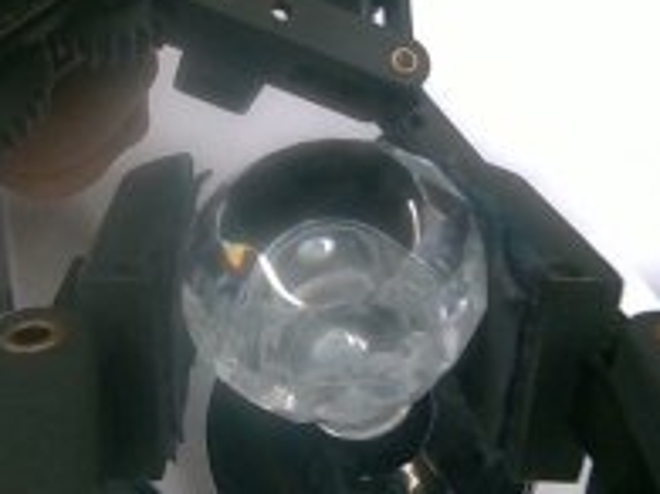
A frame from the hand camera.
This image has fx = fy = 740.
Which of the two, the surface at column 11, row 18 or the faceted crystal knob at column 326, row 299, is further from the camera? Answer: It's the surface at column 11, row 18.
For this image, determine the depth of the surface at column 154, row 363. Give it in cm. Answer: Depth: 7.5 cm.
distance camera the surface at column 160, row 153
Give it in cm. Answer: About 25.4 cm from the camera.
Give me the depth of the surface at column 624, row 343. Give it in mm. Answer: About 74 mm.
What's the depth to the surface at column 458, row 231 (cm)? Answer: It's roughly 8.7 cm from the lens.
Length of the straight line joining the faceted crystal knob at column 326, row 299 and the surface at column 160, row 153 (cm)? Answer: It comes to 18.6 cm.
